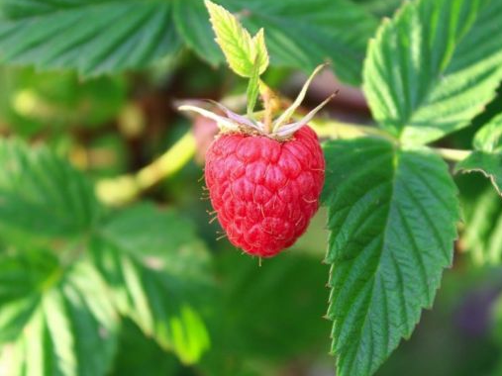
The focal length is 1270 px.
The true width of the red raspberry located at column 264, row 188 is 19 mm.
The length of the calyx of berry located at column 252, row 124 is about 25 mm.
